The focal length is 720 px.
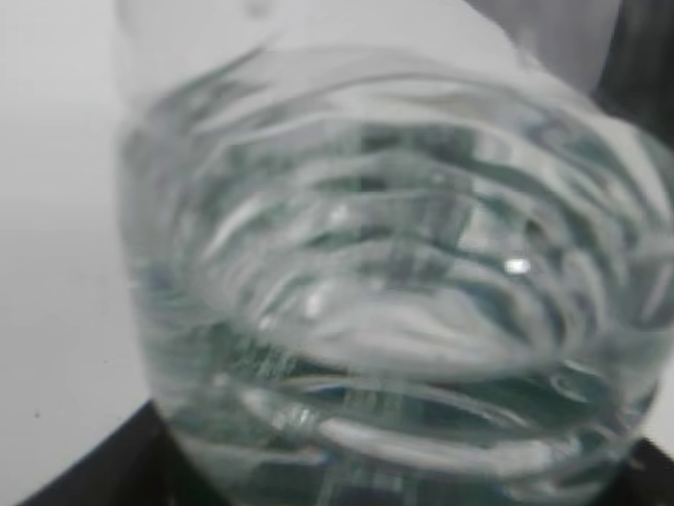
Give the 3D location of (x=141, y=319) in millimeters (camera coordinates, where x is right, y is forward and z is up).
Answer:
(-53, 199, -18)

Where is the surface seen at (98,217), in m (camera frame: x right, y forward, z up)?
(-0.078, 0.240, 0.012)

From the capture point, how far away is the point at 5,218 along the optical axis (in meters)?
0.237

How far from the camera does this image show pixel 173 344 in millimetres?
191

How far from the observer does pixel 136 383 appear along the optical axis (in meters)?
0.181

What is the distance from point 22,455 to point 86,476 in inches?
3.38

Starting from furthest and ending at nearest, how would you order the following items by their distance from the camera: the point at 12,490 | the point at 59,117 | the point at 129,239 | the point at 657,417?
the point at 59,117 > the point at 129,239 > the point at 657,417 > the point at 12,490

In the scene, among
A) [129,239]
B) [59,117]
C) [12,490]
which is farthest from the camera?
[59,117]

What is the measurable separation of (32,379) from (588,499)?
5.41 inches

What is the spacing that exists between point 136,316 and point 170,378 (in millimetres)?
26

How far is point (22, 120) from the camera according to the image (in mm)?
295

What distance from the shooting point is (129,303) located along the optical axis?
8.08 inches

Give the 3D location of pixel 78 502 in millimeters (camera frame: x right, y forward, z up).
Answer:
(-29, 82, -28)

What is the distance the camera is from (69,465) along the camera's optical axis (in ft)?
0.526

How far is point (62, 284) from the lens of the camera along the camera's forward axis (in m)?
0.211

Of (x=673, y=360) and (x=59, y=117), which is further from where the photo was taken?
(x=59, y=117)

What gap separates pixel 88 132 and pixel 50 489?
0.227 m

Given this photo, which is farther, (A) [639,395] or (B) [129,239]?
(B) [129,239]

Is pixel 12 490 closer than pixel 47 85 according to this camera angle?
Yes

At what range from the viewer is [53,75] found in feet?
1.094

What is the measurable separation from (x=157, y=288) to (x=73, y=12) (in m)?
0.262

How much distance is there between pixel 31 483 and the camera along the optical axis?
15.6cm
